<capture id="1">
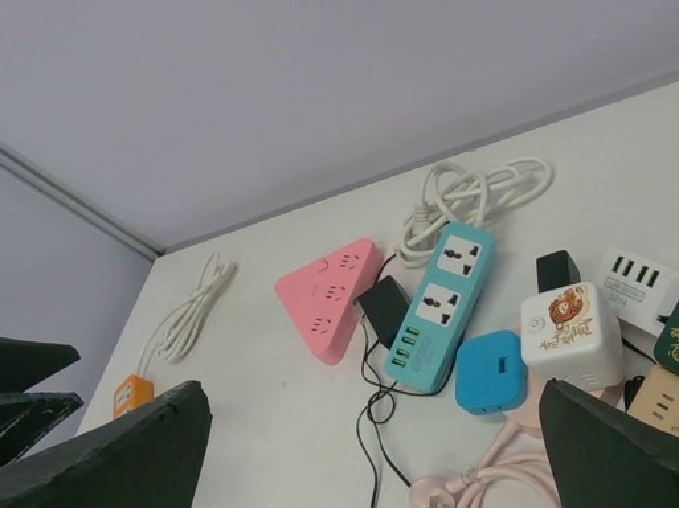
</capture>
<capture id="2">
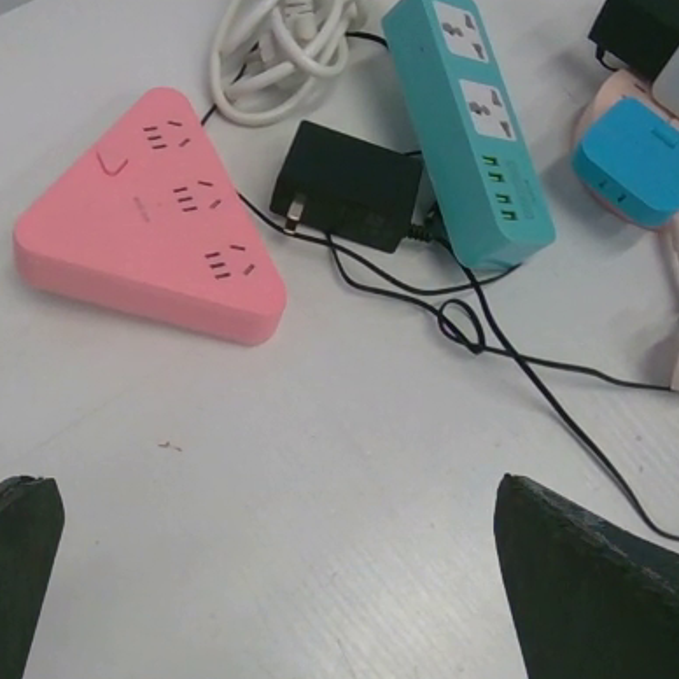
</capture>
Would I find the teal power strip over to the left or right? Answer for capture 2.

right

